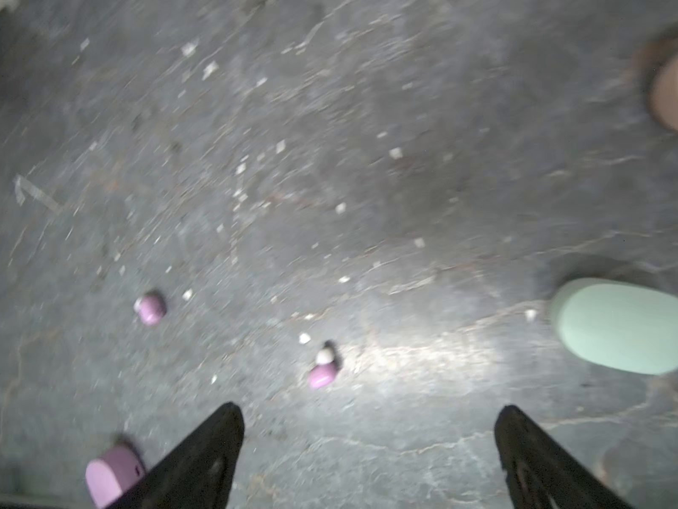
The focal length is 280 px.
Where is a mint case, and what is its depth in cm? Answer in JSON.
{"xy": [626, 326], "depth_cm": 14.1}
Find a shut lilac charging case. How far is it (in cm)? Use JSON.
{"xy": [114, 473], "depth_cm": 26.1}
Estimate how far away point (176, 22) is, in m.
0.218
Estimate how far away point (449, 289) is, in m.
0.186
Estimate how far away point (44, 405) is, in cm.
31.8
